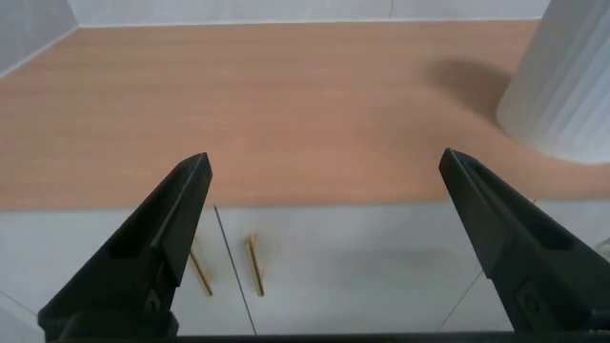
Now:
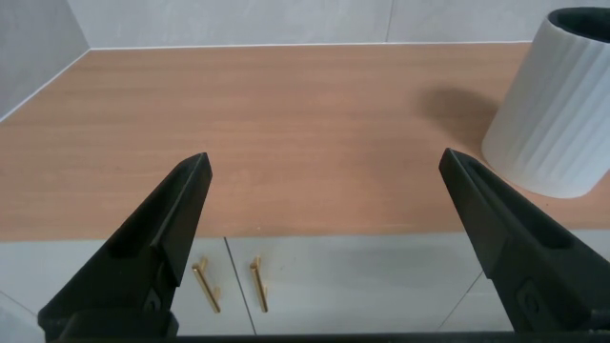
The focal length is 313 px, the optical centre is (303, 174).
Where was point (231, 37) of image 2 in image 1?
[227, 14]
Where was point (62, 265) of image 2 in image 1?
[41, 242]
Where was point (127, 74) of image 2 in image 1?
[117, 49]
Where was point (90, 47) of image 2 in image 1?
[78, 24]
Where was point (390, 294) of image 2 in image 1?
[396, 278]
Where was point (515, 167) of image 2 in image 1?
[534, 135]
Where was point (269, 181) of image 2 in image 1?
[265, 148]
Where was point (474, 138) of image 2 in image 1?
[487, 106]
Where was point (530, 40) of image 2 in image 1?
[539, 16]
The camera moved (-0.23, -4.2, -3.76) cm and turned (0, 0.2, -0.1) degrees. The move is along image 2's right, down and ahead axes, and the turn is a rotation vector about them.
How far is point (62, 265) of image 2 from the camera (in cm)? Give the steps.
Match in image 1: (41, 242)
Lens distortion: small
Corrected for the turn = (41, 242) rotated by (0, -0.2, 0.1) degrees = (39, 242)
Shift in x = 39 - 62 = -23 px
Pixels from centre = 39 - 303 = -264 px
Depth = (focal length * move right - pixels from centre * move ahead) / shift = (313 * (-0.23) - (-264) * (-3.76)) / (-23) = (-71.99 - 992.64) / (-23) = -1064.63 / (-23) = 46.3 cm
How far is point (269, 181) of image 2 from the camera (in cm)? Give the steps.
Match in image 1: (265, 148)
Lens distortion: small
Corrected for the turn = (265, 148) rotated by (0, -0.2, 0.1) degrees = (264, 148)
Shift in y = 148 - 181 = -33 px
Pixels from centre = 148 - 174 = -26 px
Depth = (focal length * move down - pixels from centre * move ahead) / shift = (313 * (-4.2) - (-26) * (-3.76)) / (-33) = (-1314.6 - 97.76) / (-33) = -1412.36 / (-33) = 42.8 cm
